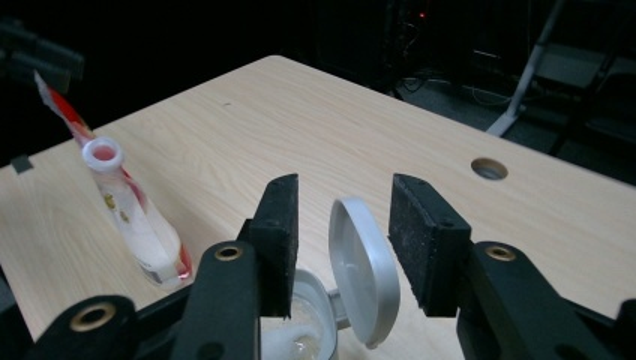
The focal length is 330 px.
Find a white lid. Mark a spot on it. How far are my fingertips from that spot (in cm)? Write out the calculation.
Where the fingertips would meet: pixel (343, 199), depth ~ 11.2 cm
White lid: pixel (374, 312), depth ~ 16.2 cm
Ahead = object depth - fingertip depth = 16.2 - 11.2 = 5.0 cm
Right of the fingertips ~ 1.9 cm
Down from the fingertips ~ 6.0 cm
Total distance = sqrt(ahead**2 + right**2 + down**2) = sqrt(5.0**2 + 1.9**2 + 6.0**2) = 8.0 cm
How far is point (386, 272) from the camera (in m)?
0.152
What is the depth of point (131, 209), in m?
0.250
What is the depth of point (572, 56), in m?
1.312
